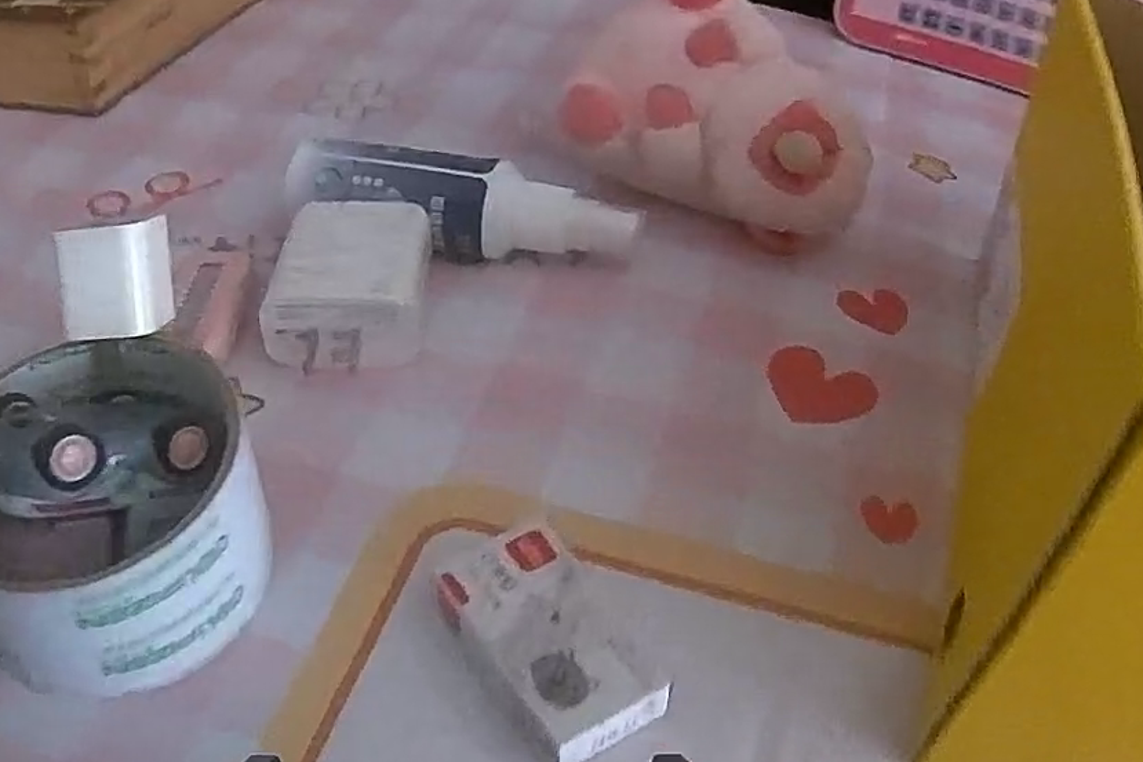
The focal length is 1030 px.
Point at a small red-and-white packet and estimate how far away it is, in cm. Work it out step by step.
Location: (550, 644)
Opposite edges: (472, 540), (620, 741)
Apparent size = √((620 − 472)² + (741 − 540)²) = 250 px
True size ≈ 5.8 cm
Distance from the camera = focal length × true size / apparent size = 1030 × 5.8 / 250 = 23.9 cm
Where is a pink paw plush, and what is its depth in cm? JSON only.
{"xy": [716, 113], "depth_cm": 29.9}
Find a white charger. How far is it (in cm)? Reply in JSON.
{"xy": [350, 285], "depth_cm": 28.7}
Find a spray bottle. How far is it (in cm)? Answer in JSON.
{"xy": [454, 196], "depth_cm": 31.0}
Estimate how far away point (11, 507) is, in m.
0.212
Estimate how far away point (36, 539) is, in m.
0.212
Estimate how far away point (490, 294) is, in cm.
32.1
